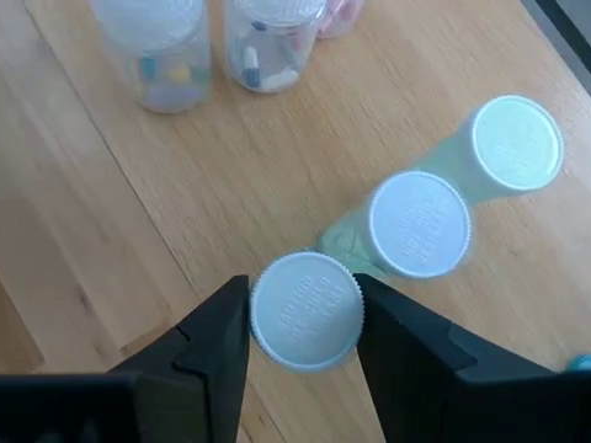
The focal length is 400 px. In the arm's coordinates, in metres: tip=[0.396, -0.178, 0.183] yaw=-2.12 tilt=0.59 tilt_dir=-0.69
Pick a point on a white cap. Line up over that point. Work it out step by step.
White cap: at (305, 300)
Spot straight below the gripper: (307, 289)
Offset right in the picture ≈ -0.004 m
Offset up in the picture ≈ -0.003 m
Picture right, in the arm's axes = (cos(yaw), sin(yaw)) = (cos(-2.12), sin(-2.12)) = (-0.522, -0.853)
Picture up, in the arm's axes = (-sin(yaw), cos(yaw)) = (0.853, -0.522)
Move = offset right × picture right + offset up × picture up = -0.004 × (-0.522, -0.853) + (-0.003) × (0.853, -0.522) = (0.000, 0.005) m
New position = tip + move = (0.396, -0.178) + (0.000, 0.005) = (0.396, -0.173) m
Length of the move = √(0.000² + 0.005²) = 0.005 m
Already lined up (within 0.02 m)? 0.005 < 0.02, so yes
